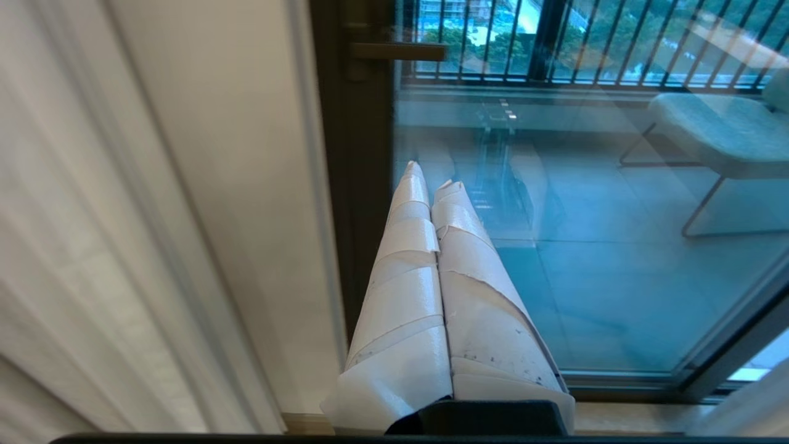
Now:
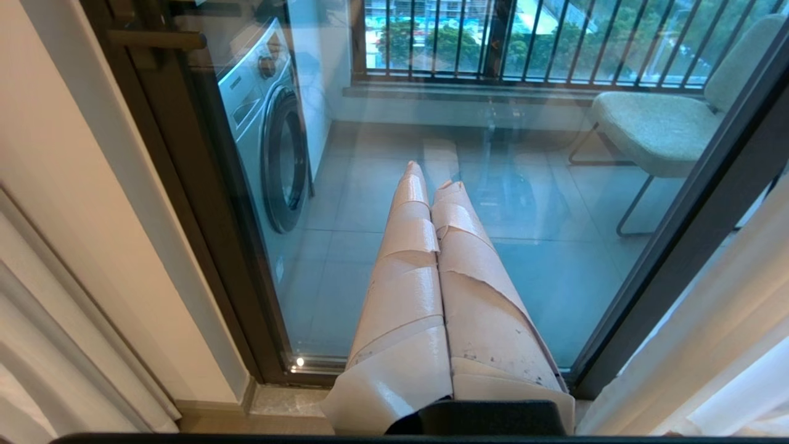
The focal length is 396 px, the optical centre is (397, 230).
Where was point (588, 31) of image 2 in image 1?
out of view
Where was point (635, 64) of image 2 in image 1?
out of view
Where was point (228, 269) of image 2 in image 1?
[363, 281]
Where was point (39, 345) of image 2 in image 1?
[212, 365]
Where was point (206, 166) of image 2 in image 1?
[375, 177]
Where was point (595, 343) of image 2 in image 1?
[710, 348]
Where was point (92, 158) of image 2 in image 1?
[291, 173]
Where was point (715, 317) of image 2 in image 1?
out of view
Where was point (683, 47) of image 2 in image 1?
out of view
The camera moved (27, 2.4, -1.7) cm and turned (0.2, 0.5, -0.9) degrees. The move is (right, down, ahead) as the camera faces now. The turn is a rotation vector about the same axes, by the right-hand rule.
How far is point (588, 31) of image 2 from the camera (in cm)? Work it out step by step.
Same point in image 1: out of view, so can't triangulate
Depth ≈ 52.0 cm
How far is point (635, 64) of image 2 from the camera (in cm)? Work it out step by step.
Same point in image 1: out of view, so can't triangulate
Depth ≈ 54.4 cm
